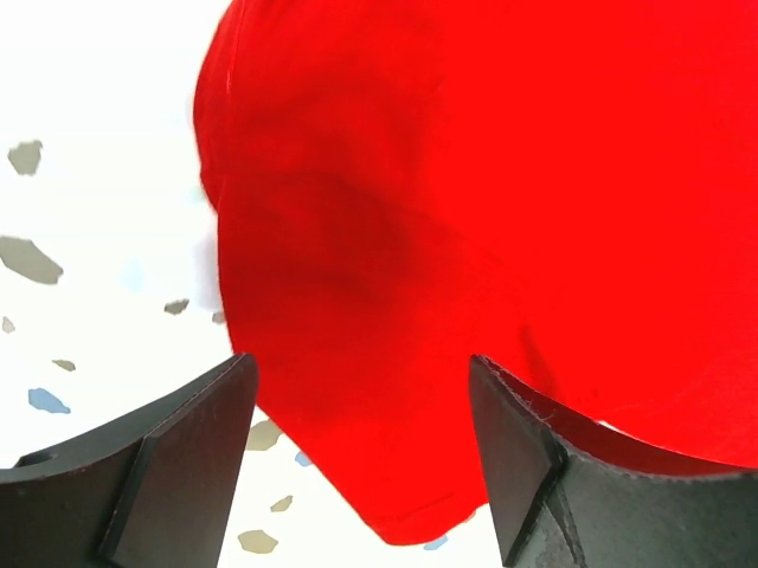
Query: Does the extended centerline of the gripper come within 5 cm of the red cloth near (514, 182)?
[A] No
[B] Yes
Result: A
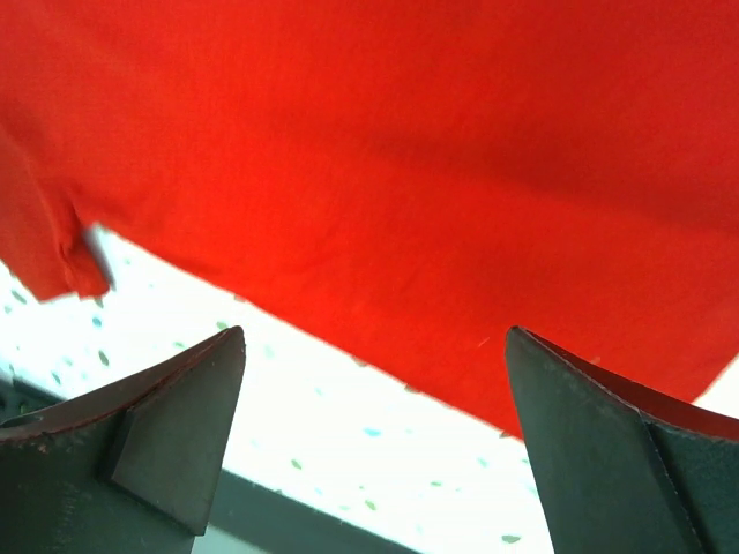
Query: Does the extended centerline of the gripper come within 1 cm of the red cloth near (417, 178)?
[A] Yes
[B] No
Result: B
